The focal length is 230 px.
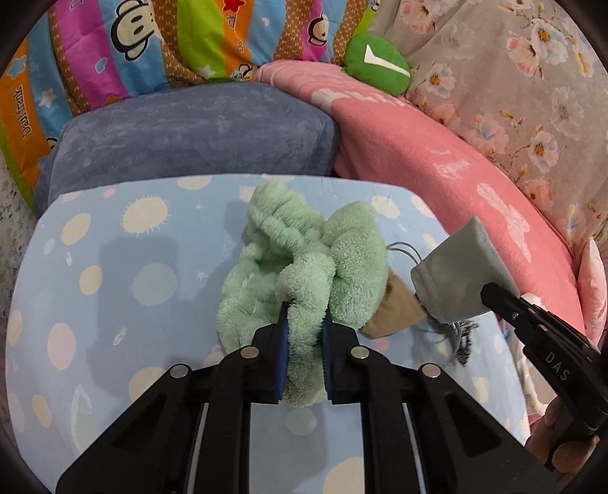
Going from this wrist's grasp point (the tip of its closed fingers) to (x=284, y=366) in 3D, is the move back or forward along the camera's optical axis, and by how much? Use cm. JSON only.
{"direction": "back", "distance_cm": 5.1}

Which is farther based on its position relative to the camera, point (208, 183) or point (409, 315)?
point (208, 183)

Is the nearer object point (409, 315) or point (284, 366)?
point (284, 366)

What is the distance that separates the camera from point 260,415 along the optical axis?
13.9 cm

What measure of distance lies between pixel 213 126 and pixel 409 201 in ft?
1.324

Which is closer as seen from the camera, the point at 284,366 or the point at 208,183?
the point at 284,366

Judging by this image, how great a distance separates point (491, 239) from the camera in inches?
14.26

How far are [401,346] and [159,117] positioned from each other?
58.7 centimetres

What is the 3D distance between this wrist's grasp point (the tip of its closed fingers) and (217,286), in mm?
103

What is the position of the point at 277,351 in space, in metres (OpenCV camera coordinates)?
(-0.010, 0.039, 0.081)

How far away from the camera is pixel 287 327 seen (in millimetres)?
100

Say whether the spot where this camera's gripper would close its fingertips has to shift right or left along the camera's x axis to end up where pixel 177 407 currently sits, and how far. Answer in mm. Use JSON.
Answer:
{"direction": "left", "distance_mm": 37}

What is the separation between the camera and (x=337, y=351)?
8.3cm

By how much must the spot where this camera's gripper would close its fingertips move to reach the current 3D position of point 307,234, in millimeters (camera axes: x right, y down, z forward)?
(2, -44, 40)

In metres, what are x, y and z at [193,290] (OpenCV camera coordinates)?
(-0.099, 0.039, 0.189)

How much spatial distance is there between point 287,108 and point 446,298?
57.9 cm

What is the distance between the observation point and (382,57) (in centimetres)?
77.4

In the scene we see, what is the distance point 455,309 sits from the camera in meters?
0.165

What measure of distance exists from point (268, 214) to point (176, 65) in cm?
64.5

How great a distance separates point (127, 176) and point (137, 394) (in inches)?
12.34

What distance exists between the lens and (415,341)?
0.209 meters

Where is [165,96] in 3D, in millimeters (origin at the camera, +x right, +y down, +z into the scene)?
(-392, -422, 470)

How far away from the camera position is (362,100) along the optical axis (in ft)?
1.940

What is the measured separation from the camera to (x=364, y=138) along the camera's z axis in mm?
523

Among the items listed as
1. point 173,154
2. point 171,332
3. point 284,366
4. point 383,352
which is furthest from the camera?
point 173,154

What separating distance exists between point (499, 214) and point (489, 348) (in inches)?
13.13

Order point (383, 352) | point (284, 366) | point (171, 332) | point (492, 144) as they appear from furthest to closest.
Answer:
point (492, 144) > point (383, 352) > point (171, 332) > point (284, 366)
